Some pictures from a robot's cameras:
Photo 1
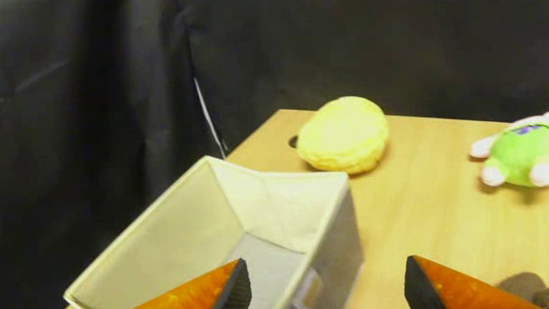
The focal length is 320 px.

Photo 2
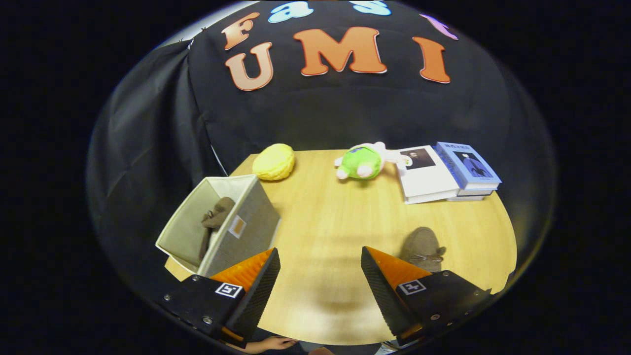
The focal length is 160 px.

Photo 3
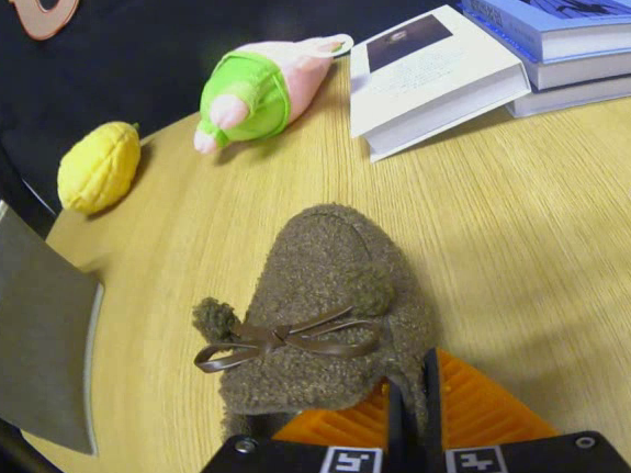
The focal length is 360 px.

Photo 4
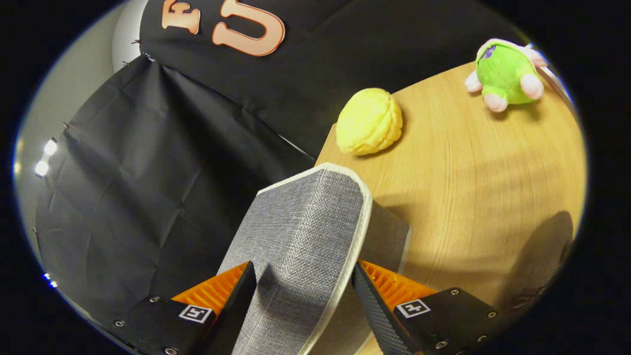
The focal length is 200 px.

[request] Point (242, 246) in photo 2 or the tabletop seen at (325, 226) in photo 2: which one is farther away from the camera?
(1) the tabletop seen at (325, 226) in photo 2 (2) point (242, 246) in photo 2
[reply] (1)
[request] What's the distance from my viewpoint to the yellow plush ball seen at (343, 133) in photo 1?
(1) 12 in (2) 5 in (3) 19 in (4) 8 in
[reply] (3)
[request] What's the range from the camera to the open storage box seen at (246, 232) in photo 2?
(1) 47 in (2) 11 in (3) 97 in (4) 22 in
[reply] (2)
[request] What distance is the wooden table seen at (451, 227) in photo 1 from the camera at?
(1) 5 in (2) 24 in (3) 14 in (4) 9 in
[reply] (3)
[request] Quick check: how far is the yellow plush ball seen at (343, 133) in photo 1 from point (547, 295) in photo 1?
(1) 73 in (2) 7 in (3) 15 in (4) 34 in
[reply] (3)
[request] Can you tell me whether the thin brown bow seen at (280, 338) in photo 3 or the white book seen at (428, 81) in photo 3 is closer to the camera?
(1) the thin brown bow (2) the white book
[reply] (1)
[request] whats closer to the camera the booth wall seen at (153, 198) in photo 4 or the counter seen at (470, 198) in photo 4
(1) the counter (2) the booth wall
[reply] (1)
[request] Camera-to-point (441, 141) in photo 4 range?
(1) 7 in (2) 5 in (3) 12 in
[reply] (3)
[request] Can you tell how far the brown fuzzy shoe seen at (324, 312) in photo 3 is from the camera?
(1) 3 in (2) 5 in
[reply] (2)
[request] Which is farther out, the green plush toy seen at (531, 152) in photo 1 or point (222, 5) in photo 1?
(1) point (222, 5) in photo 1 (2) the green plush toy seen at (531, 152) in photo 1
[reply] (1)
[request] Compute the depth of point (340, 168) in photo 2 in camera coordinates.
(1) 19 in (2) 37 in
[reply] (1)
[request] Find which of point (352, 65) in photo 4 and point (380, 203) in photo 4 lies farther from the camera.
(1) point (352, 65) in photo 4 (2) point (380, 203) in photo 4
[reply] (1)
